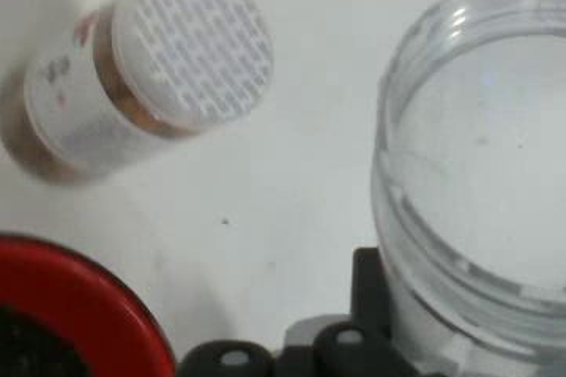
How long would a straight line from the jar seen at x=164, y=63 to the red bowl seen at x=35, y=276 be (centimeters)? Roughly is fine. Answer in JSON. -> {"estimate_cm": 10}
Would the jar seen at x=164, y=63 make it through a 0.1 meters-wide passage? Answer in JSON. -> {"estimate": true}
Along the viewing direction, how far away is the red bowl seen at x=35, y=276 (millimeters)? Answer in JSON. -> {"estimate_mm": 372}
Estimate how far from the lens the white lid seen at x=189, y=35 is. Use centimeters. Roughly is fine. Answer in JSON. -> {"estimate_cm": 36}
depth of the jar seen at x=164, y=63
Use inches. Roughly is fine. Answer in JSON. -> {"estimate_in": 14}
